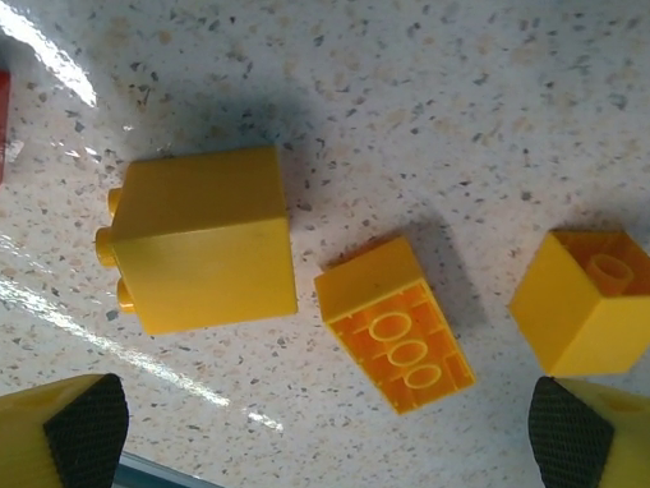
* **sensor-to-pixel column 45, row 271 distance:** 144 mm.
* **pixel column 547, row 110 compared to pixel column 287, row 350, nearer:** Pixel column 547, row 110.
* **3D dist pixel column 248, row 440 to the yellow brick at column 203, row 239:** 144 mm.
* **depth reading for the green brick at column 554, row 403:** No green brick in view.
